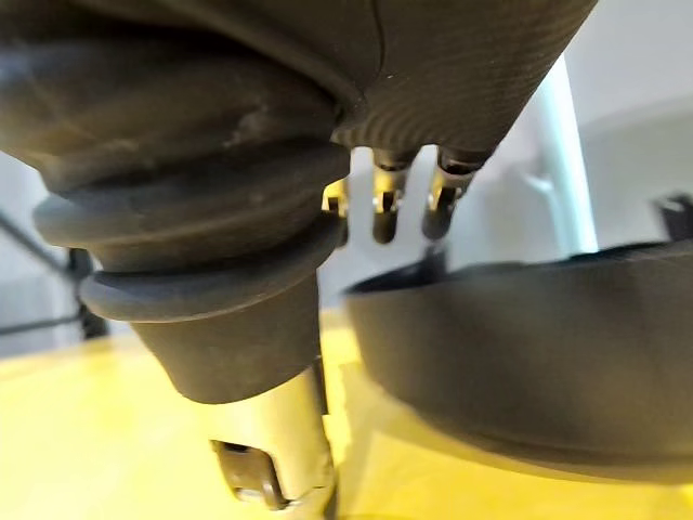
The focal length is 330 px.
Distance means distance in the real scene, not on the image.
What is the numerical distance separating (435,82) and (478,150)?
62 millimetres

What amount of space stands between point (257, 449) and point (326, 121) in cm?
8.2

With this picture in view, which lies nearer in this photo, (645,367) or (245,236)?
(245,236)

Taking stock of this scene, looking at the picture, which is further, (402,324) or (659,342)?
(402,324)

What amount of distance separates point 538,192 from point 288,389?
0.711 m

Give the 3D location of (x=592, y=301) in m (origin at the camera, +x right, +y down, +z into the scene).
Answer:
(0.083, 0.009, 0.107)

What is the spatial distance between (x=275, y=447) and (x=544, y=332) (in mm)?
99

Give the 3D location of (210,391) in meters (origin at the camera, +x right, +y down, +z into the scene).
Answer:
(-0.031, 0.029, 0.078)

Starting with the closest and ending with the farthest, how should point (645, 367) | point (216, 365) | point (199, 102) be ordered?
point (199, 102), point (216, 365), point (645, 367)

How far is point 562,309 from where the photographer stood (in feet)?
0.364

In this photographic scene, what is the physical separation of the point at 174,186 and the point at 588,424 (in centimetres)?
15.9

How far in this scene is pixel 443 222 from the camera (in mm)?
191

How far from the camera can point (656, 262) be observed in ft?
0.323

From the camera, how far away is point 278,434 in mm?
89

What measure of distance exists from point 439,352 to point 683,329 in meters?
0.076

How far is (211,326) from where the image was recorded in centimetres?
6.8

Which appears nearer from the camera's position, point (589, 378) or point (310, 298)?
point (310, 298)

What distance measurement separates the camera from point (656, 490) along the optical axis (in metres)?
0.107

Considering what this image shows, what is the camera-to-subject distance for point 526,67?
7.6cm

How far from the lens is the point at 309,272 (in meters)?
0.072

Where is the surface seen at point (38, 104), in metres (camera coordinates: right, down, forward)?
(-0.038, -0.021, 0.040)

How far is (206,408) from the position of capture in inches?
3.23

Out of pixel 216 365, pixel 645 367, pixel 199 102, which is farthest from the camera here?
pixel 645 367
